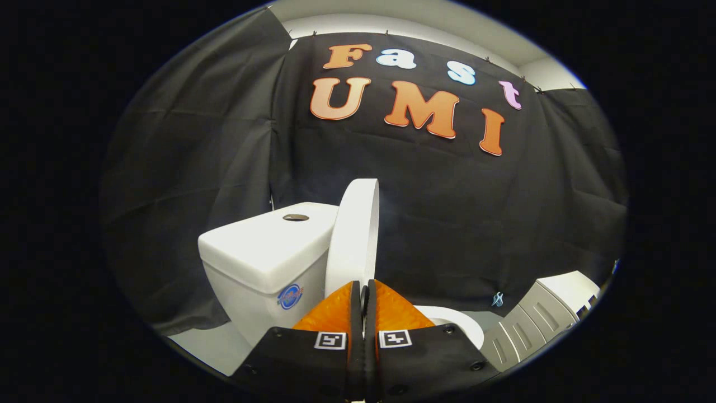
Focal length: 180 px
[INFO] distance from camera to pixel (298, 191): 108.2 centimeters
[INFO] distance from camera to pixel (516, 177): 84.9 centimeters
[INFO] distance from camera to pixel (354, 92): 89.2 centimeters
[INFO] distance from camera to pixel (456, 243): 98.4 centimeters
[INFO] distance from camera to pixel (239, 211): 82.6 centimeters
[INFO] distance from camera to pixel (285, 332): 6.4 centimeters
